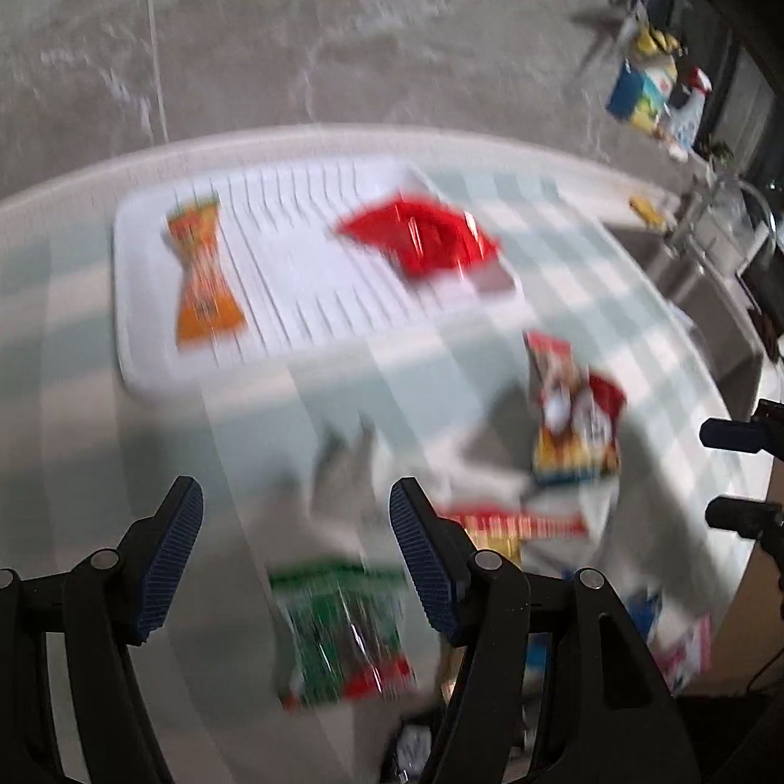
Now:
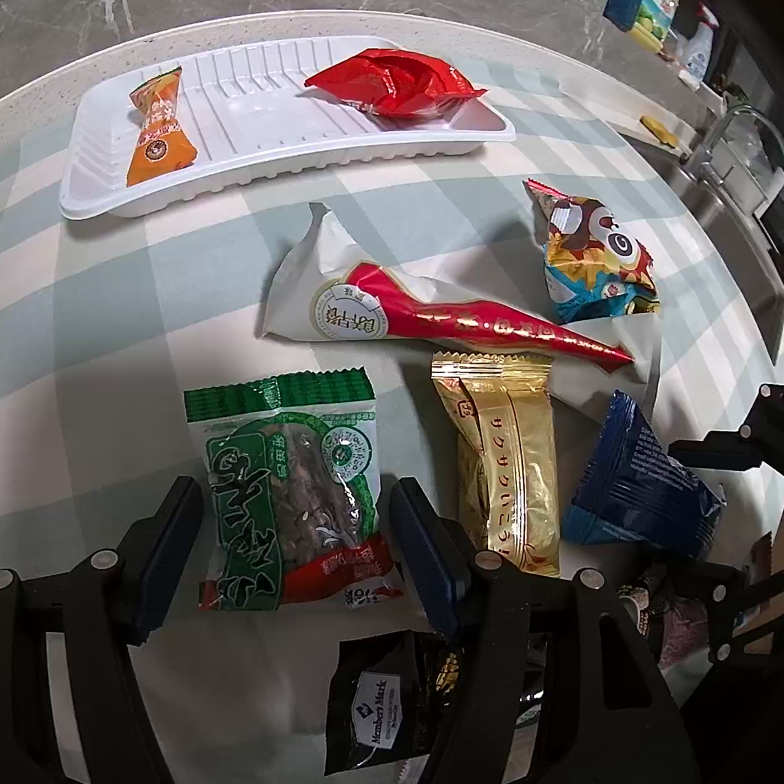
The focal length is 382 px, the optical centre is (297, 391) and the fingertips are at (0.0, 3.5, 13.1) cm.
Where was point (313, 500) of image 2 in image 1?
[361, 641]
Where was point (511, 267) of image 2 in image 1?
[506, 435]
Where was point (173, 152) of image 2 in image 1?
[222, 318]
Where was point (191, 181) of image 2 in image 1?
[246, 359]
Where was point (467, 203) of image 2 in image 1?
[474, 370]
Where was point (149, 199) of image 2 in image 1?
[204, 372]
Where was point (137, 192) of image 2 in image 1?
[194, 366]
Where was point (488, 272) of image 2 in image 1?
[488, 444]
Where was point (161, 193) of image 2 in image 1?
[218, 367]
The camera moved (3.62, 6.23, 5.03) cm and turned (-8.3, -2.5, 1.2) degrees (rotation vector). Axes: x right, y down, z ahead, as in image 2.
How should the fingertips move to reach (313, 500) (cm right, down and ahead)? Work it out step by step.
Match in image 1: (361, 641)
Lens distortion: too large to triangulate
Depth ≈ 10.8 cm
Right of the camera = (x - centre x) · depth / focal length = (313 - 297) · 10.8 / 382 = 0.5 cm
Down from the camera = (y - centre y) · depth / focal length = (500 - 391) · 10.8 / 382 = 3.1 cm
Offset = (right, down, depth) - fingertips = (0.5, 3.1, 10.8) - (0.0, 3.5, 13.1) = (0.5, -0.4, -2.3) cm
If I closed now, would that point be between the fingertips? yes
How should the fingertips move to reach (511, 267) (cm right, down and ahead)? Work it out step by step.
Match in image 1: (506, 435)
Lens distortion: too large to triangulate
Depth ≈ 17.9 cm
Right of the camera ≈ 11.8 cm
Down from the camera ≈ -6.8 cm
Offset = (right, down, depth) - fingertips = (11.8, -6.8, 17.9) - (0.0, 3.5, 13.1) = (11.8, -10.3, 4.8) cm
If I closed now, would that point be between the fingertips? no
